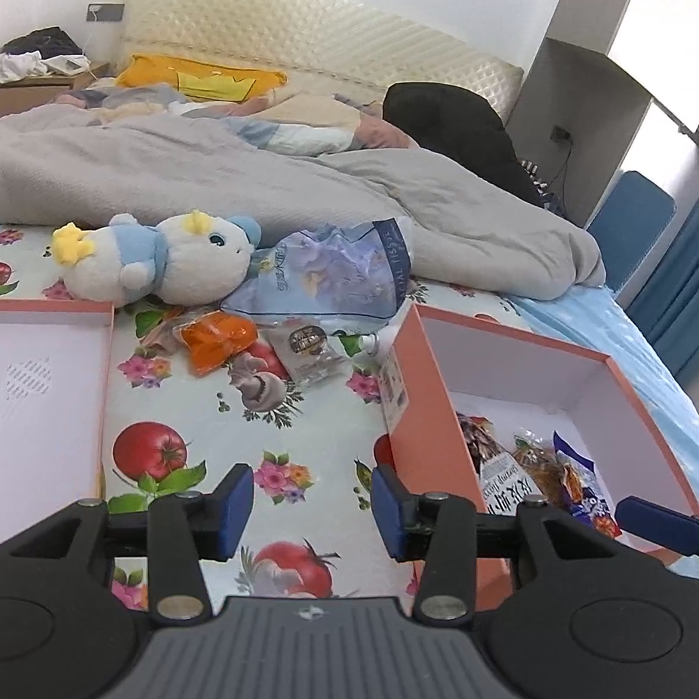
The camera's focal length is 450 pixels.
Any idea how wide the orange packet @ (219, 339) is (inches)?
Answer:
2.2 inches
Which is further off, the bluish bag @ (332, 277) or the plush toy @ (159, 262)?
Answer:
the bluish bag
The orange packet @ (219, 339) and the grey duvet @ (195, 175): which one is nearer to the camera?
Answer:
the orange packet
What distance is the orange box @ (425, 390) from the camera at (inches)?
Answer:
15.9 inches
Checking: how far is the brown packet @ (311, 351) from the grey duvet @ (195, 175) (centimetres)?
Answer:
38.0 centimetres
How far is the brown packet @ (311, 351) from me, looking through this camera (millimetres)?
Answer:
500 millimetres
